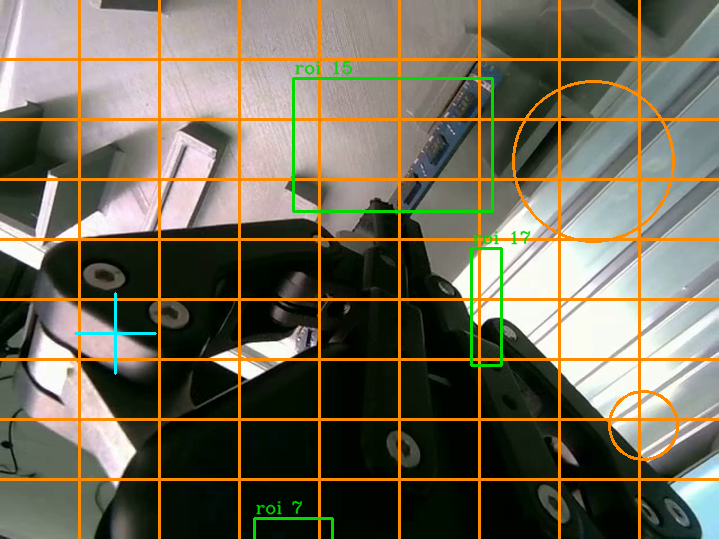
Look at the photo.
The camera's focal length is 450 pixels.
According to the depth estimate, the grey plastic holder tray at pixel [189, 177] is 186 mm from the camera.
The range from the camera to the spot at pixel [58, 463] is 1442 mm.
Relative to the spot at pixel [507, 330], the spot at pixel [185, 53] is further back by 44 mm.
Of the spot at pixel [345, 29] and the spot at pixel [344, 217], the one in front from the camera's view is the spot at pixel [345, 29].
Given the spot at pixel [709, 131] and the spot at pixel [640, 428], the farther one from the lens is the spot at pixel [640, 428].
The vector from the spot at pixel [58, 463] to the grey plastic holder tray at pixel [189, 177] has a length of 1696 mm.
